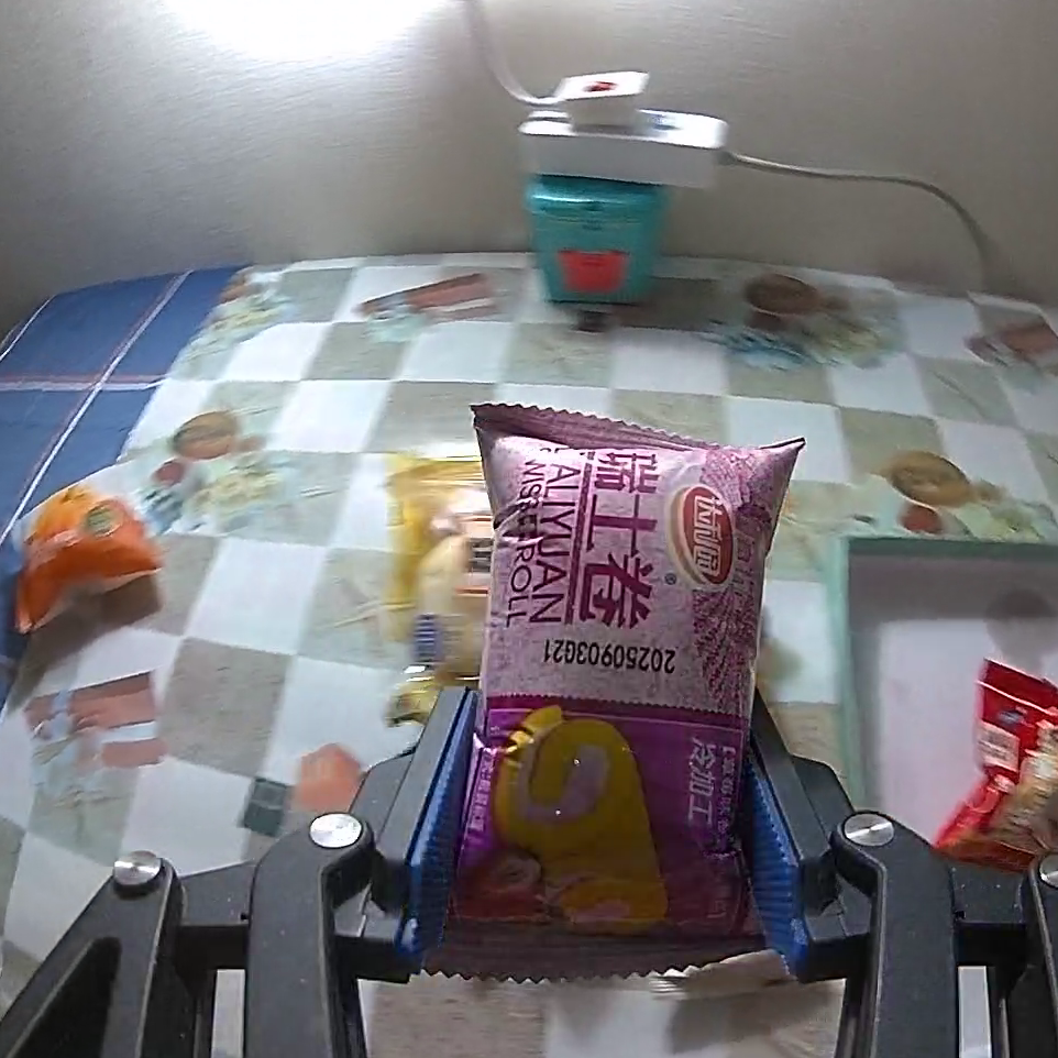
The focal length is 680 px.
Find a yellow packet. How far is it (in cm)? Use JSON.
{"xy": [432, 569], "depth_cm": 24.4}
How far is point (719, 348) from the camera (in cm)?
41.3
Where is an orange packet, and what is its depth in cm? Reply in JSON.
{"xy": [86, 552], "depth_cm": 27.4}
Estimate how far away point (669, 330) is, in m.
0.42
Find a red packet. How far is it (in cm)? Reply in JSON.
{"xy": [1026, 767], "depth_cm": 21.3}
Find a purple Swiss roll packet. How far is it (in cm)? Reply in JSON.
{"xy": [625, 624], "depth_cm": 9.5}
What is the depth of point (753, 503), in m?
0.11
